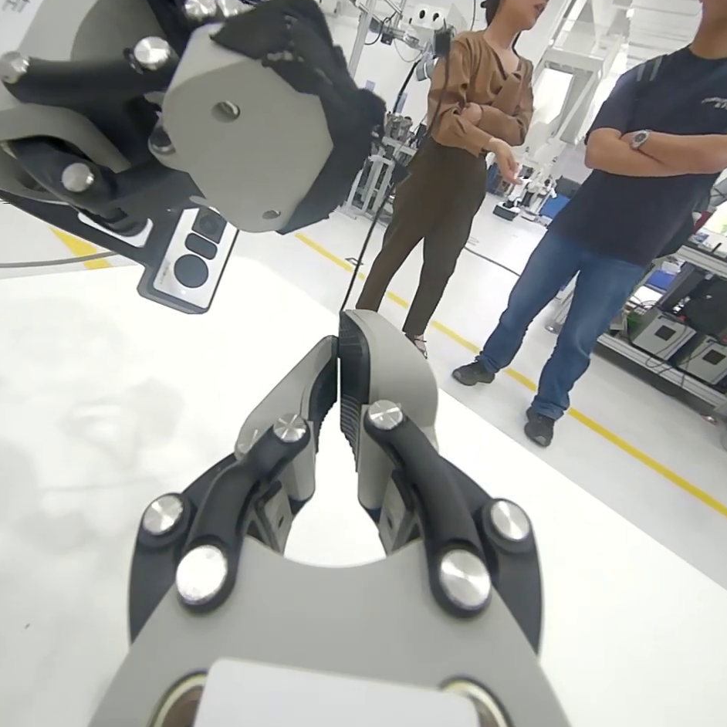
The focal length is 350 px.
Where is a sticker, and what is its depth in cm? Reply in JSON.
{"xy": [336, 724], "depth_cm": 4.3}
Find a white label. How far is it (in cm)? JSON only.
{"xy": [1, 10], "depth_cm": 9.0}
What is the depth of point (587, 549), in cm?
31.9
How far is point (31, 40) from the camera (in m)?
0.09
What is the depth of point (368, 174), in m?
3.84
